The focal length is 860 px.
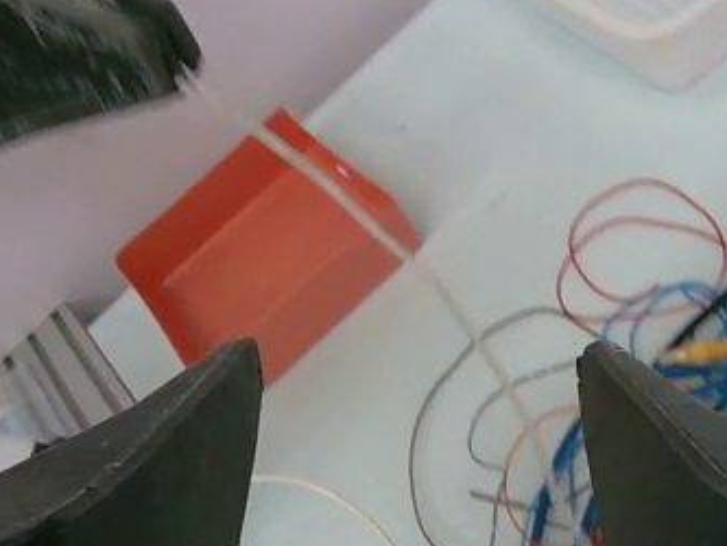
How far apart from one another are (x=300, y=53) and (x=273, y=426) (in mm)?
388

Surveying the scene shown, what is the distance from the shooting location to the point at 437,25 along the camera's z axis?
0.821 metres

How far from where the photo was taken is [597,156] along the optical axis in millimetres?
648

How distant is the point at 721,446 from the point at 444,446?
490 millimetres

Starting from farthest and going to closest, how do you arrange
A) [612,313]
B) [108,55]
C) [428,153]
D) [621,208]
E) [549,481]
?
[428,153] > [621,208] > [612,313] > [549,481] > [108,55]

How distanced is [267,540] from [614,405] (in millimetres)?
513

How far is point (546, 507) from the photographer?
0.510 m

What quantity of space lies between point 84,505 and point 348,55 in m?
0.837

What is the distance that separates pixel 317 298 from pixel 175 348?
119 mm

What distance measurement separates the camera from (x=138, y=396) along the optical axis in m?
0.728

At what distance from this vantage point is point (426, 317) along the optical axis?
638mm

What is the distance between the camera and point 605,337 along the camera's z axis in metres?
0.560

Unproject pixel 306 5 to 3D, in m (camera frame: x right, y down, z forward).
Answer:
(-0.054, -0.258, 0.823)

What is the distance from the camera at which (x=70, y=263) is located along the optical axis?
2.700 feet

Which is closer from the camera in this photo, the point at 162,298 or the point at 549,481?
the point at 549,481

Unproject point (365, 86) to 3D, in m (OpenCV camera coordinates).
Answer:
(0.003, -0.179, 0.819)

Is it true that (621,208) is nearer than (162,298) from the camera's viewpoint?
Yes

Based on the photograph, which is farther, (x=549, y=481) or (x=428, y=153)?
(x=428, y=153)

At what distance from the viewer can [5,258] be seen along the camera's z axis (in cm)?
78.4

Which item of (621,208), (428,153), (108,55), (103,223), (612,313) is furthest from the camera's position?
(103,223)

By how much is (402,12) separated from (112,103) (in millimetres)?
792

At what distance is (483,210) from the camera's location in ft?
2.194

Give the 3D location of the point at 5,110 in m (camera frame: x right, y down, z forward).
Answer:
(-0.060, -0.028, 0.148)
